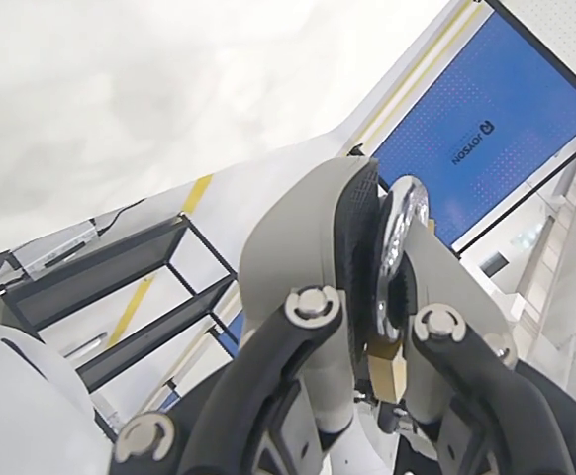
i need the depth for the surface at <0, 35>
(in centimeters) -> 19.8 cm
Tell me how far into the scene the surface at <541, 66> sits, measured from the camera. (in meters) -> 2.615 m
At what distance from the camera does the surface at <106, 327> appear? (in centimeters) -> 304.1 cm
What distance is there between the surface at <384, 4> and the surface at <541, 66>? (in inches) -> 109.8 in
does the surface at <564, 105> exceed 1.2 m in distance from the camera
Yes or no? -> Yes
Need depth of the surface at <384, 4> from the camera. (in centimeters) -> 39.4 cm
